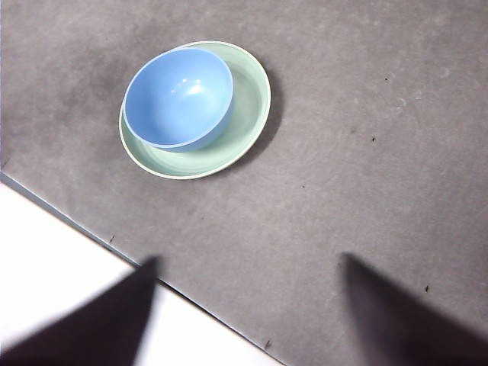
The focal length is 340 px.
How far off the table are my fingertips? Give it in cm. 24.7
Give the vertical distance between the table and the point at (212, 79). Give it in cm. 2.9
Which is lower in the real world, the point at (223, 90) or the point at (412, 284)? point at (412, 284)
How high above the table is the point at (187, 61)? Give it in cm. 4.6
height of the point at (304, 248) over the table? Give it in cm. 0.0
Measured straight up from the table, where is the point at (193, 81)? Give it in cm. 2.5
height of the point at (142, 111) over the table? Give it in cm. 3.8
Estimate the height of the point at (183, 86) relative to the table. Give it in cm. 2.2
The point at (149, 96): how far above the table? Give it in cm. 3.4
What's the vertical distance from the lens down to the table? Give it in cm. 37.0
